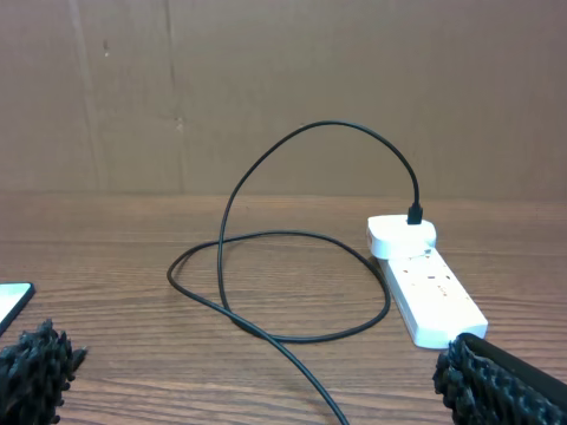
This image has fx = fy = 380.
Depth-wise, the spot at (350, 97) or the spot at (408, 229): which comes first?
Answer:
the spot at (408, 229)
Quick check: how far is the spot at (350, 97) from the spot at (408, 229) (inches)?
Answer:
9.6 inches
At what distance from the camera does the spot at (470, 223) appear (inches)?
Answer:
21.8 inches
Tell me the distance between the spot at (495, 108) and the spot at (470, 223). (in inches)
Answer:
6.9 inches
